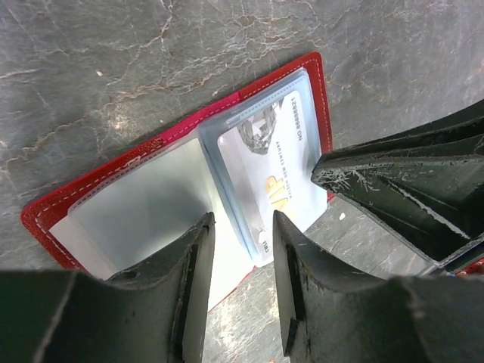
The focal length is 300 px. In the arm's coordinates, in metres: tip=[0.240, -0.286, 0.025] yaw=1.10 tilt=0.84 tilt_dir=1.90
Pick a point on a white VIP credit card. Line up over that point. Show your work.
White VIP credit card: at (280, 165)
Spot straight below the gripper: (234, 217)
Error right in the picture ≈ 0.028 m
Error up in the picture ≈ 0.024 m
Picture right, in the arm's axes = (cos(yaw), sin(yaw)) = (cos(1.10), sin(1.10)) = (0.454, 0.891)
Picture up, in the arm's axes = (-sin(yaw), cos(yaw)) = (-0.891, 0.454)
Move = error right × picture right + error up × picture up = 0.028 × (0.454, 0.891) + 0.024 × (-0.891, 0.454) = (-0.009, 0.036) m
New position = tip + move = (0.240, -0.286) + (-0.009, 0.036) = (0.231, -0.250) m
Distance to move = √((-0.009)² + 0.036²) = 0.037 m
Lined up before the move (within 0.02 m)? 0.037 ≥ 0.02, so no
